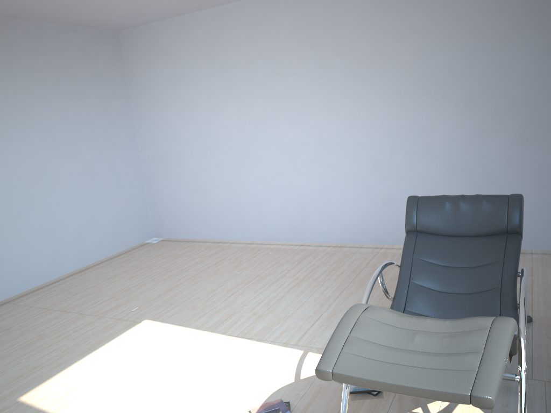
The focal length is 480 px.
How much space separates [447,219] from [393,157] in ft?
6.60

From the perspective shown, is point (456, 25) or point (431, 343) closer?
point (431, 343)

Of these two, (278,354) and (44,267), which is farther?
(44,267)

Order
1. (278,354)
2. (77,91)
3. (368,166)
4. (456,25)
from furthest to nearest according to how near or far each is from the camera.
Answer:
(77,91) → (368,166) → (456,25) → (278,354)

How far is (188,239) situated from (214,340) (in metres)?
3.22

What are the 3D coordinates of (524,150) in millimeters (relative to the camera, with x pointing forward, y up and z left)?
(4518, 527, -2361)

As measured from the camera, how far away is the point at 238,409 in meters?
2.75

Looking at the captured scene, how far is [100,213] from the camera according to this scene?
6.14 metres

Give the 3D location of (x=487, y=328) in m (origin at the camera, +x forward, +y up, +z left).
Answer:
(1.91, -0.49, -0.85)

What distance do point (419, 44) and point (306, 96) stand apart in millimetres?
1322

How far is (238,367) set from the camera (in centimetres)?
321

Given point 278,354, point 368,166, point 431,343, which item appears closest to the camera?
point 431,343

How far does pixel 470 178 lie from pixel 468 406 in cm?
279

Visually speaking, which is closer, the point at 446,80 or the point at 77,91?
the point at 446,80

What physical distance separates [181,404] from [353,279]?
7.21 feet

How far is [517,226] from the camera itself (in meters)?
2.97

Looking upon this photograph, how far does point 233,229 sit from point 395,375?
4709 mm

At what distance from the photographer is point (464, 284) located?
2.87m

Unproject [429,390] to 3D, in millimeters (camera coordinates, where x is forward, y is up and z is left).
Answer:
(1606, -618, -517)

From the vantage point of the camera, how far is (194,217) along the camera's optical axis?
656 cm

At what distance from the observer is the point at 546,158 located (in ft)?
14.6

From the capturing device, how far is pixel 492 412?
248cm

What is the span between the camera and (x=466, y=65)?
459 centimetres
